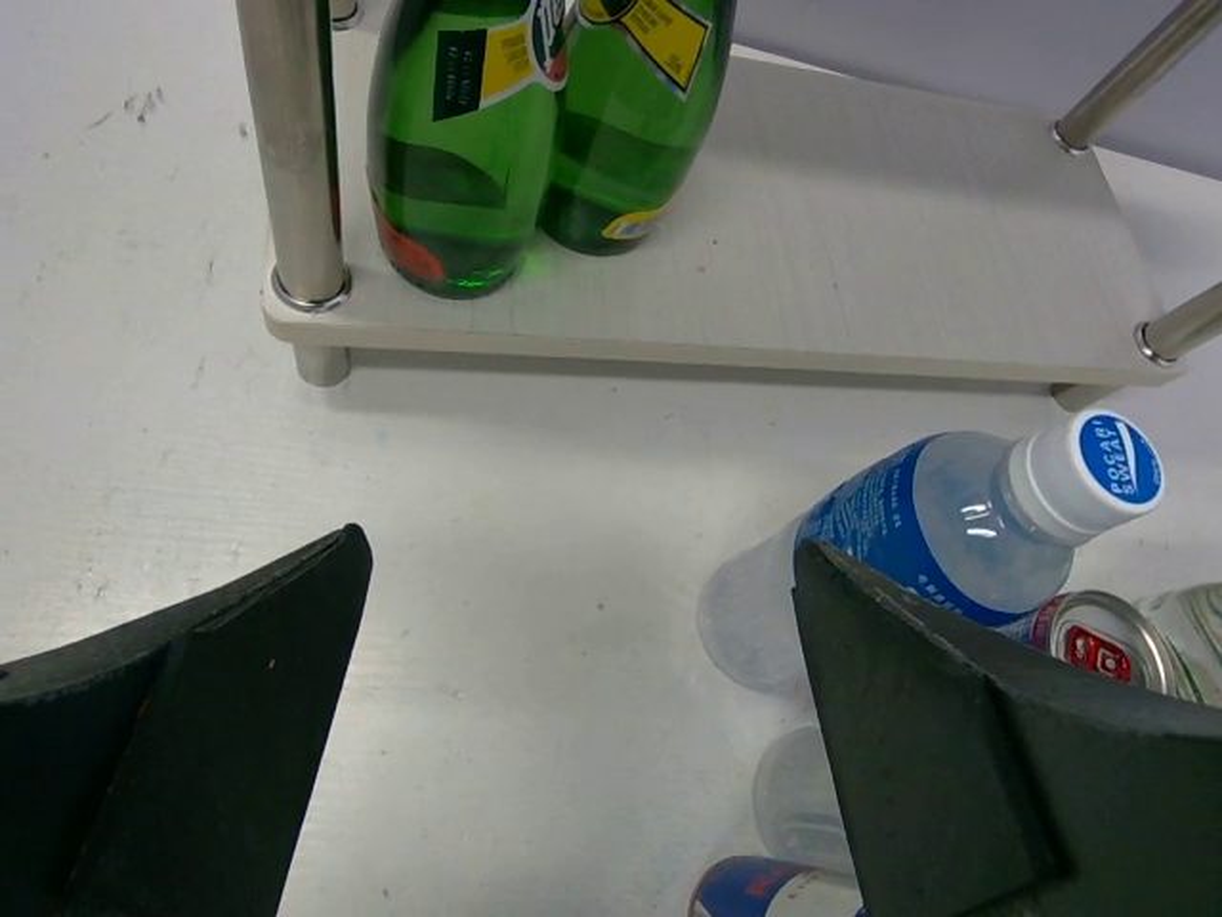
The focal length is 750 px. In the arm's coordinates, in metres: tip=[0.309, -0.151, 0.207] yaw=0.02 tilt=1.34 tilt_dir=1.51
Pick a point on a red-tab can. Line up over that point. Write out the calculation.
Red-tab can: pixel (1089, 629)
Spot straight below the gripper: (456, 693)
Gap right in the picture ≈ 0.198 m
Gap up in the picture ≈ 0.012 m
Picture right, in the arm's axes = (cos(yaw), sin(yaw)) = (cos(0.02), sin(0.02)) = (1.000, 0.020)
Picture up, in the arm's axes = (-sin(yaw), cos(yaw)) = (-0.020, 1.000)
Move = gap right × picture right + gap up × picture up = 0.198 × (1.000, 0.020) + 0.012 × (-0.020, 1.000) = (0.198, 0.016) m
Goal = tip + move = (0.309, -0.151) + (0.198, 0.016) = (0.507, -0.135) m
Length of the move = √(0.198² + 0.016²) = 0.199 m
Lined up before moving (within 0.02 m)? 0.199 ≥ 0.02, so no
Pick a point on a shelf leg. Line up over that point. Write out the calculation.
Shelf leg: pixel (325, 367)
Spot straight below the gripper: (456, 693)
Gap right in the picture ≈ -0.075 m
Gap up in the picture ≈ 0.138 m
Picture right, in the arm's axes = (cos(yaw), sin(yaw)) = (cos(0.02), sin(0.02)) = (1.000, 0.020)
Picture up, in the arm's axes = (-sin(yaw), cos(yaw)) = (-0.020, 1.000)
Move = gap right × picture right + gap up × picture up = -0.075 × (1.000, 0.020) + 0.138 × (-0.020, 1.000) = (-0.078, 0.137) m
Goal = tip + move = (0.309, -0.151) + (-0.078, 0.137) = (0.231, -0.014) m
Length of the move = √((-0.078)² + 0.137²) = 0.158 m
Lined up before moving (within 0.02 m)? 0.158 ≥ 0.02, so no
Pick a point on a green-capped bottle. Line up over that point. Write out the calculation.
Green-capped bottle: pixel (468, 71)
Spot straight below the gripper: (456, 693)
Gap right in the picture ≈ -0.034 m
Gap up in the picture ≈ 0.149 m
Picture right, in the arm's axes = (cos(yaw), sin(yaw)) = (cos(0.02), sin(0.02)) = (1.000, 0.020)
Picture up, in the arm's axes = (-sin(yaw), cos(yaw)) = (-0.020, 1.000)
Move = gap right × picture right + gap up × picture up = -0.034 × (1.000, 0.020) + 0.149 × (-0.020, 1.000) = (-0.037, 0.148) m
Goal = tip + move = (0.309, -0.151) + (-0.037, 0.148) = (0.272, -0.003) m
Length of the move = √((-0.037)² + 0.148²) = 0.153 m
Lined up before moving (within 0.02 m)? 0.153 ≥ 0.02, so no
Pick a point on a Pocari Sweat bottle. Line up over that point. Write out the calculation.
Pocari Sweat bottle: pixel (974, 520)
Spot straight below the gripper: (456, 693)
Gap right in the picture ≈ 0.121 m
Gap up in the picture ≈ 0.029 m
Picture right, in the arm's axes = (cos(yaw), sin(yaw)) = (cos(0.02), sin(0.02)) = (1.000, 0.020)
Picture up, in the arm's axes = (-sin(yaw), cos(yaw)) = (-0.020, 1.000)
Move = gap right × picture right + gap up × picture up = 0.121 × (1.000, 0.020) + 0.029 × (-0.020, 1.000) = (0.120, 0.031) m
Goal = tip + move = (0.309, -0.151) + (0.120, 0.031) = (0.429, -0.120) m
Length of the move = √(0.120² + 0.031²) = 0.124 m
Lined up before moving (within 0.02 m)? 0.124 ≥ 0.02, so no
